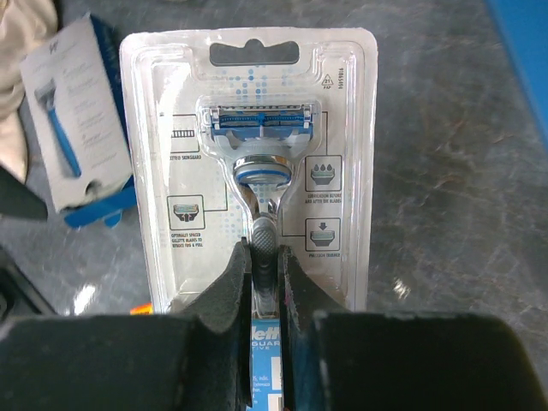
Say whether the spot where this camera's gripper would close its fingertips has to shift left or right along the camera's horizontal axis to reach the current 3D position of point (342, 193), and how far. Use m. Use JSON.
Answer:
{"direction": "right", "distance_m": 0.032}

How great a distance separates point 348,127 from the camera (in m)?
0.139

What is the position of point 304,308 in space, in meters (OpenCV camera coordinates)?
(0.008, 0.024, 0.079)

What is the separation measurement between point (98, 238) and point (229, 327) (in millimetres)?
380

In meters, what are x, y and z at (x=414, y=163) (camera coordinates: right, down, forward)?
(0.121, -0.036, 0.285)

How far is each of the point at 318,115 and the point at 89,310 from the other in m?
0.378

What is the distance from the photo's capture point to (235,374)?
2.38 inches

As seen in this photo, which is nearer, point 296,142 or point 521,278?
point 296,142

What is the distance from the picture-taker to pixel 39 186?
0.418 m

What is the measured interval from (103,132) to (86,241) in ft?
0.442

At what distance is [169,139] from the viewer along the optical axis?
14.2cm

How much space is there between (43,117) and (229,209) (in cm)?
34.3

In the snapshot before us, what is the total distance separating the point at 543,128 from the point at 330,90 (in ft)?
0.708

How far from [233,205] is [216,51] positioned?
2.48 inches

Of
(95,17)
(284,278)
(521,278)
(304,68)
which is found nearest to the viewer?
(284,278)

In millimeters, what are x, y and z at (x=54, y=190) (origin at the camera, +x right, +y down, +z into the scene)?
(-241, -17, 366)

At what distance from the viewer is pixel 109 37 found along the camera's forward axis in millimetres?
370

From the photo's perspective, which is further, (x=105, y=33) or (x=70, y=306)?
(x=70, y=306)

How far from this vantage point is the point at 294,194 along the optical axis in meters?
0.145

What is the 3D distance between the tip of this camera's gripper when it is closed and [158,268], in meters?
0.051

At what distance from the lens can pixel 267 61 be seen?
0.441 feet

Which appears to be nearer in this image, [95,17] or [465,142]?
[465,142]

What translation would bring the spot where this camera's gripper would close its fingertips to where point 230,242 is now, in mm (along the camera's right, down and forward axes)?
(-17, -4, 2)

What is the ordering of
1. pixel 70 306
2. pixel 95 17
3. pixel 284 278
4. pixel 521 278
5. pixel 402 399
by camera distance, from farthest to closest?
pixel 70 306, pixel 95 17, pixel 521 278, pixel 284 278, pixel 402 399

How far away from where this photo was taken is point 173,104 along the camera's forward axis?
0.139m

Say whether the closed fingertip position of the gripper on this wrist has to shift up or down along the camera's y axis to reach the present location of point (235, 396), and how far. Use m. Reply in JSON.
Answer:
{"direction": "down", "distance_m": 0.018}

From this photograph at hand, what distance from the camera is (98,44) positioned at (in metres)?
0.355
